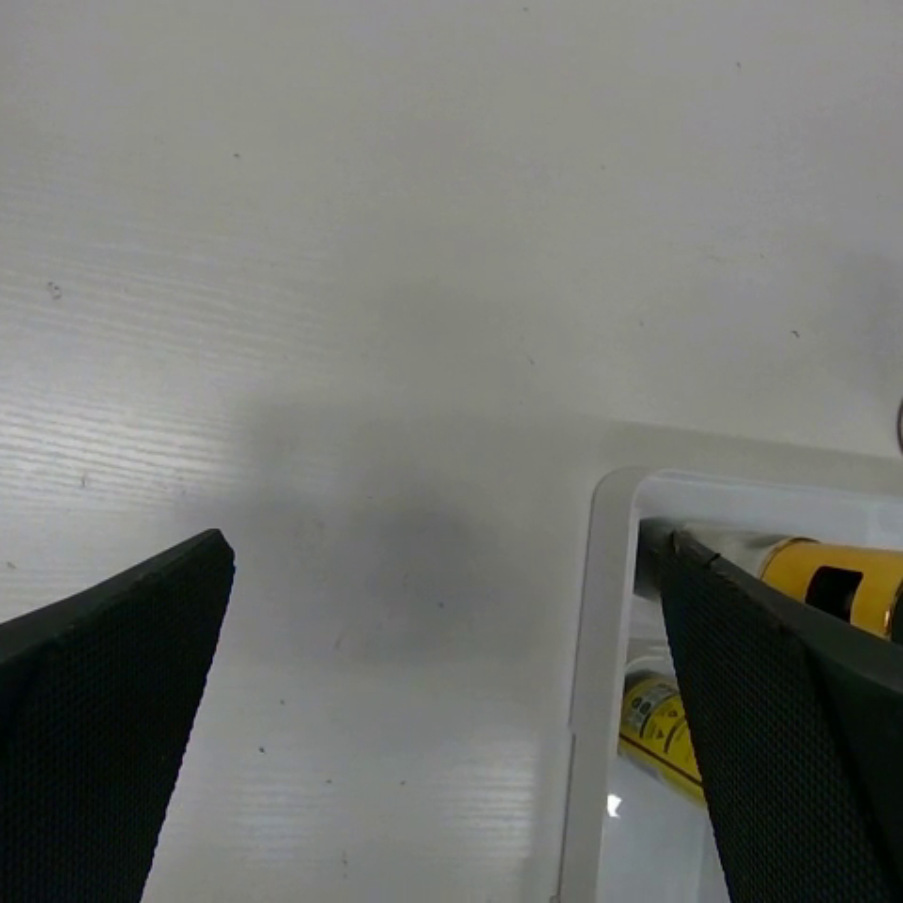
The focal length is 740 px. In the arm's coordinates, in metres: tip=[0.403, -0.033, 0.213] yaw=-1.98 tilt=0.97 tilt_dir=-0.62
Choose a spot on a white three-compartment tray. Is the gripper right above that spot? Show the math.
White three-compartment tray: pixel (640, 838)
Going straight down, the gripper lands at: (333, 518)
Offset right in the image ≈ 0.158 m
Offset up in the image ≈ -0.164 m
Image right, in the arm's axes = (cos(yaw), sin(yaw)) = (cos(-1.98), sin(-1.98)) = (-0.398, -0.917)
Image up, in the arm's axes = (-sin(yaw), cos(yaw)) = (0.917, -0.398)
Move = offset right · image right + offset up · image up = 0.158 · (-0.398, -0.917) + (-0.164) · (0.917, -0.398) = (-0.213, -0.080) m
Target = tip + move = (0.403, -0.033) + (-0.213, -0.080) = (0.190, -0.113) m
Distance to move = √((-0.213)² + (-0.080)²) = 0.228 m
Lined up (within 0.02 m)? 0.228 ≥ 0.02, so no
